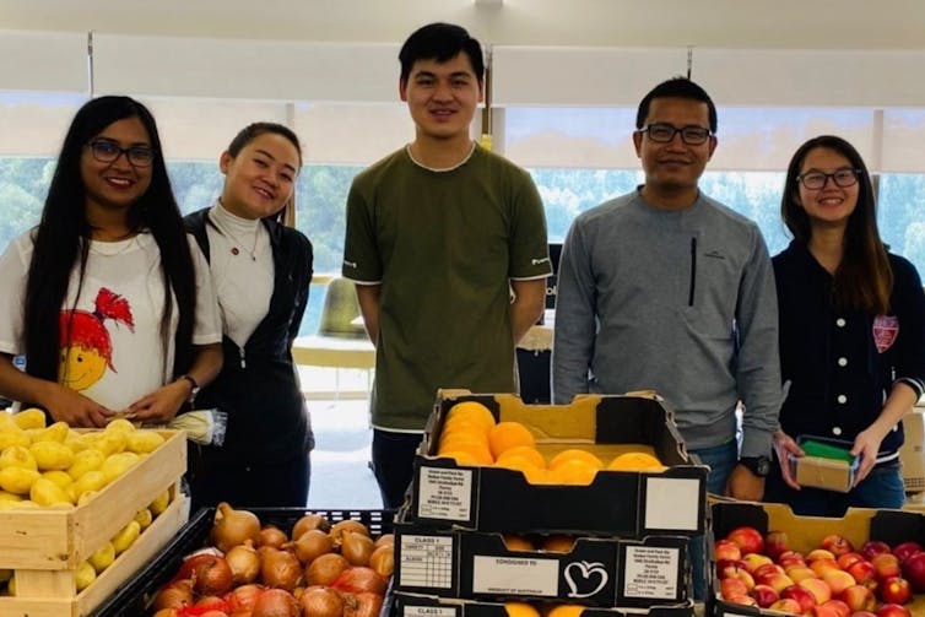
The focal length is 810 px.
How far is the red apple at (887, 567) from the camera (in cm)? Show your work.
Endpoints: (871, 563), (899, 563)
True size ≈ 4.8 cm
Size in pixels = 899 - 871 = 28 px
Depth = focal length × true size / size in pixels = 810 × 4.8 / 28 = 138.9 cm
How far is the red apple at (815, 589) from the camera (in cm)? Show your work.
Endpoints: (805, 578), (828, 600)
True size ≈ 5.1 cm
Size in pixels = √((828 - 805)² + (600 - 578)²) = 32 px
Depth = focal length × true size / size in pixels = 810 × 5.1 / 32 = 129.1 cm
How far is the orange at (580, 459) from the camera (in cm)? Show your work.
Endpoints: (549, 461), (603, 463)
True size ≈ 7.4 cm
Size in pixels = √((603 - 549)² + (463 - 461)²) = 54 px
Depth = focal length × true size / size in pixels = 810 × 7.4 / 54 = 111.0 cm
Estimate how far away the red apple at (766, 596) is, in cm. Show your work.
Endpoints: (750, 596), (779, 596)
True size ≈ 4.4 cm
Size in pixels = 779 - 750 = 29 px
Depth = focal length × true size / size in pixels = 810 × 4.4 / 29 = 122.9 cm
